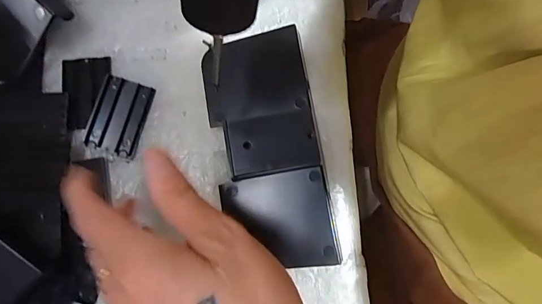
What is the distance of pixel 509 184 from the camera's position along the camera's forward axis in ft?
0.60

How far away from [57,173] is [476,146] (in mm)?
264

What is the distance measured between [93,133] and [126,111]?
0.03 meters

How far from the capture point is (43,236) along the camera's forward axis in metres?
0.24

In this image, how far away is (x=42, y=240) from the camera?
9.47 inches

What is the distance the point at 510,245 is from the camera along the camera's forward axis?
0.823 ft

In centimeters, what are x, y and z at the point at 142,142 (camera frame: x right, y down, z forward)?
(-9.4, -0.7, 27.2)

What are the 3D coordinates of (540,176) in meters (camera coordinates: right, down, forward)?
(0.121, 0.011, 0.163)

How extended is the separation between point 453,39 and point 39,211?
301mm

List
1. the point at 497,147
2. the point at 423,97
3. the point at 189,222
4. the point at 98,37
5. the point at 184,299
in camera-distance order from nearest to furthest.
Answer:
the point at 184,299, the point at 189,222, the point at 497,147, the point at 423,97, the point at 98,37

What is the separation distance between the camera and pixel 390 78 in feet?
1.22

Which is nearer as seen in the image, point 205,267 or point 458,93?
point 205,267

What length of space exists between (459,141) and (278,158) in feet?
0.35

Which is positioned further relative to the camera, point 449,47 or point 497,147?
point 449,47

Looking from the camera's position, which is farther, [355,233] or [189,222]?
[355,233]

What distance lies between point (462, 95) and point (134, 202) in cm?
20.5

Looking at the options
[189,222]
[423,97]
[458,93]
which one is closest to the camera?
[189,222]

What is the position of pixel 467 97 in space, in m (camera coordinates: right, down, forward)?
(0.108, -0.030, 0.201)

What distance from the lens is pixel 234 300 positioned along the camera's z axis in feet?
0.46

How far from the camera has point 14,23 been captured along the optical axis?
0.27 meters

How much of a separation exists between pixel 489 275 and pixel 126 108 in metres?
0.29

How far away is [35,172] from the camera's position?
25.4cm

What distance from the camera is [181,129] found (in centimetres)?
27.4
